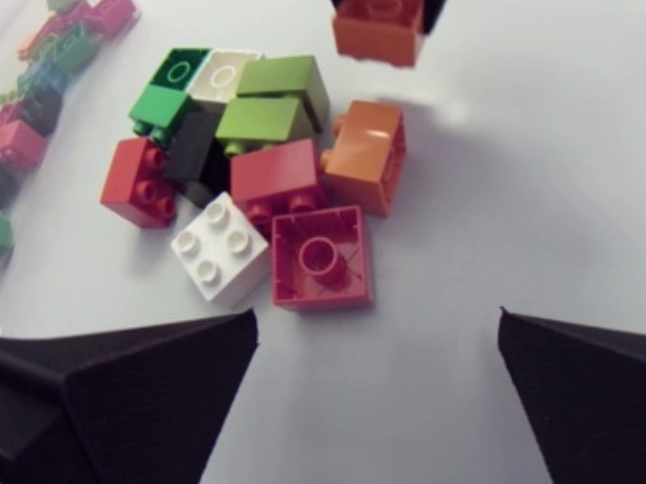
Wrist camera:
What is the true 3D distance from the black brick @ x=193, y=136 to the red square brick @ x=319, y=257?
7.0 cm
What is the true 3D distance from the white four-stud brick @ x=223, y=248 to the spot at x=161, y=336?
7.7 cm
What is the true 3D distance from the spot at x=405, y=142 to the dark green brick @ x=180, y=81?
11.8 cm
